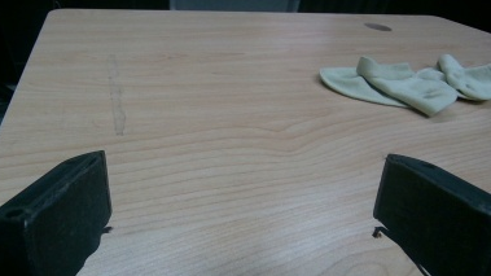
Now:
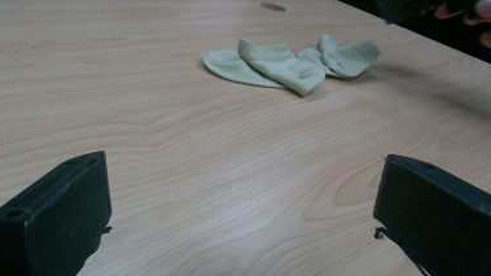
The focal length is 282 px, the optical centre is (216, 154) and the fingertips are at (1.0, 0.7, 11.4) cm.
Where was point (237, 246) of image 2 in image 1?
[387, 256]
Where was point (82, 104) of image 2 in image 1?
[217, 108]
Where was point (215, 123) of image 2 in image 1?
[342, 136]
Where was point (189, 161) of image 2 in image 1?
[324, 168]
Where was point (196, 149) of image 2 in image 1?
[328, 158]
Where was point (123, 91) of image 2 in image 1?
[250, 100]
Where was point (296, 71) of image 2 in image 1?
[421, 91]
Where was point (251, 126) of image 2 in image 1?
[379, 142]
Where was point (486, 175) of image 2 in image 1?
out of view
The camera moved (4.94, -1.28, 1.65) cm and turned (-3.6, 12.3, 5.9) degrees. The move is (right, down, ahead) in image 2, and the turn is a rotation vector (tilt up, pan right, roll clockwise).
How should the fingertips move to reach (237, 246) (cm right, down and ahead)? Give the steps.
Same point in image 1: (387, 256)
Lens distortion: small
Corrected for the turn = (387, 256) rotated by (3.6, -12.3, -5.9) degrees = (318, 214)
Shift in x = 318 − 237 = 81 px
Pixels from centre = 318 − 216 = 102 px
Depth = (focal length × move right − pixels from centre × move ahead) / shift = (282 × 4.94 − 102 × 1.65) / 81 = (1393.08 − 168.3) / 81 = 1224.78 / 81 = 15.1 cm
Right of the camera = (x − centre x) × depth / focal length = (237 − 216) × 15.1 / 282 = 1.1 cm
Down from the camera = (y − centre y) × depth / focal length = (246 − 154) × 15.1 / 282 = 4.9 cm
From the fingertips = (right, down, depth) − fingertips = (1.1, 4.9, 15.1) − (1.0, 0.7, 11.4) = (0.1, 4.2, 3.7) cm
Between the fingers? no
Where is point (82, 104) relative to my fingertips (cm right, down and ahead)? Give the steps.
Same point in image 1: (217, 108)
Lens distortion: small
Corrected for the turn = (217, 108) rotated by (3.6, -12.3, -5.9) degrees = (149, 92)
Shift in x = 149 − 82 = 67 px
Pixels from centre = 149 − 216 = -67 px
Depth = (focal length × move right − pixels from centre × move ahead) / shift = (282 × 4.94 − (-67) × 1.65) / 67 = (1393.08 − (-110.55)) / 67 = 1503.63 / 67 = 22.4 cm
Right of the camera = (x − centre x) × depth / focal length = (82 − 216) × 22.4 / 282 = -10.6 cm
Down from the camera = (y − centre y) × depth / focal length = (104 − 154) × 22.4 / 282 = -4.0 cm
From the fingertips = (right, down, depth) − fingertips = (-10.6, -4.0, 22.4) − (1.0, 0.7, 11.4) = (-11.6, -4.7, 11.0) cm
Between the fingers? no
